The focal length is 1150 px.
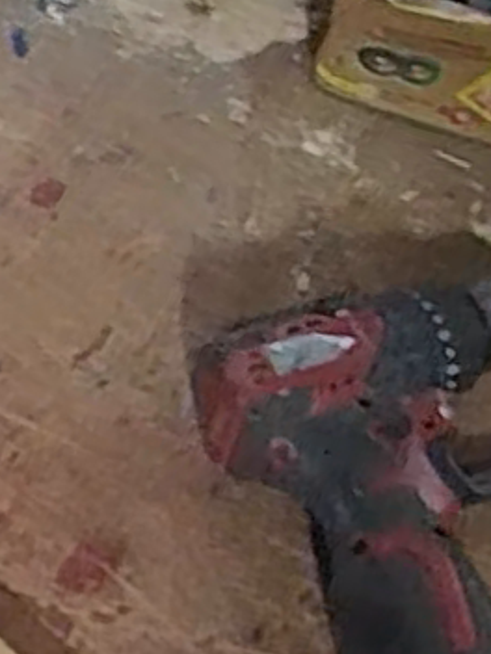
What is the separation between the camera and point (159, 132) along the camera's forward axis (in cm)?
56.5

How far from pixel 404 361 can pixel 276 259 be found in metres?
0.10

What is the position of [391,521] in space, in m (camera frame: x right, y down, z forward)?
(0.051, 0.068, 0.426)

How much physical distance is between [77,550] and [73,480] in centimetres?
2.9

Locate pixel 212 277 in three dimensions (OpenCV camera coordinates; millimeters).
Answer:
(-15, -22, 523)

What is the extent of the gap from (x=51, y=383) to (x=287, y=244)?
127 mm

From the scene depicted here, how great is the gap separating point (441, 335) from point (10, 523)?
0.18 m

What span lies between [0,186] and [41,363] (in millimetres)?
101

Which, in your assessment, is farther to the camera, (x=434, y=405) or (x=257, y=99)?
(x=257, y=99)

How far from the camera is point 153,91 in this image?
578 millimetres

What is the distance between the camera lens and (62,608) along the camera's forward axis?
17.42 inches

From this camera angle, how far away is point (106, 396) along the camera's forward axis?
0.49 metres

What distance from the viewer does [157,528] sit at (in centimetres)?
45.9

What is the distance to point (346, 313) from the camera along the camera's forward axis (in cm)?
44.7

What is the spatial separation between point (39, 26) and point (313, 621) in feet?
1.12

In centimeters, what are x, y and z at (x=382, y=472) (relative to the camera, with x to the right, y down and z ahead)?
(4.8, 5.2, 42.9)

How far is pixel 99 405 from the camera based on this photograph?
0.49m

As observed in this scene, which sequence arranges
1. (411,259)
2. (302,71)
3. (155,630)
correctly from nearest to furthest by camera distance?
(155,630)
(411,259)
(302,71)

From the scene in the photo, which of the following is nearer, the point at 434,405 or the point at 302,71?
the point at 434,405

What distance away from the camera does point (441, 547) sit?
41.3 cm

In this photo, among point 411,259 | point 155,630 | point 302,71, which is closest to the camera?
point 155,630

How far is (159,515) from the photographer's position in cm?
46.2
